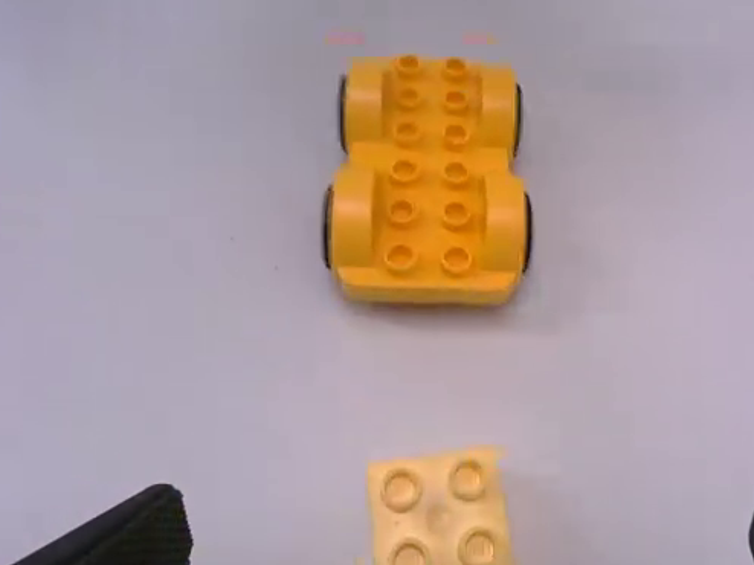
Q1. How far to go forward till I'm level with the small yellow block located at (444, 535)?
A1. Approx. 29 mm

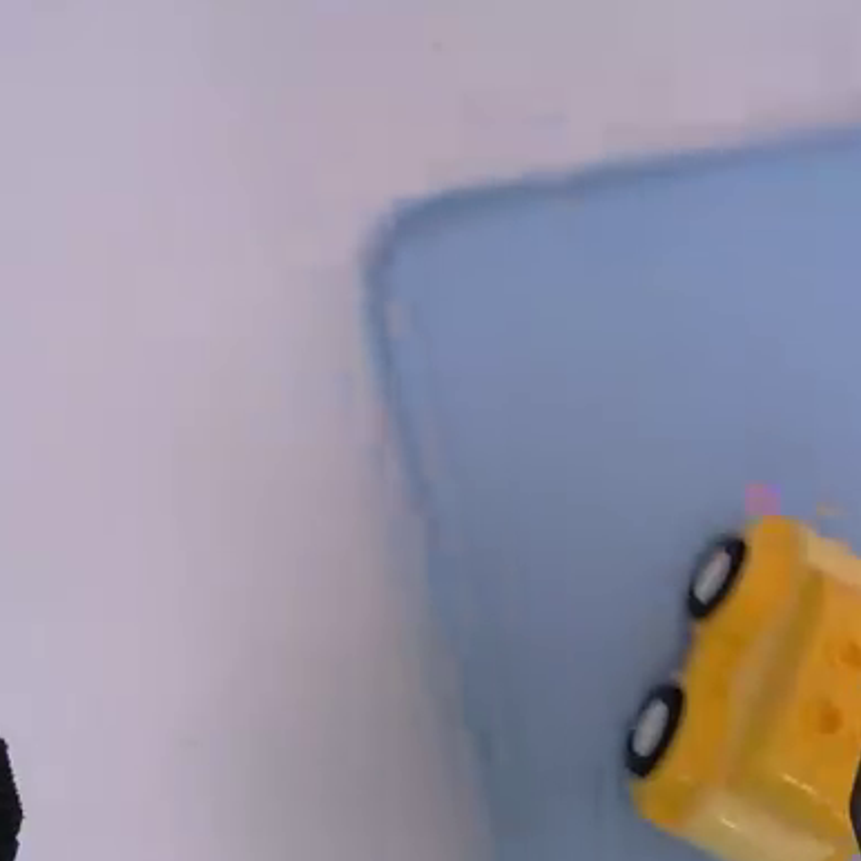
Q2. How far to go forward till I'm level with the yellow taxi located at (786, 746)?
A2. Approx. 83 mm

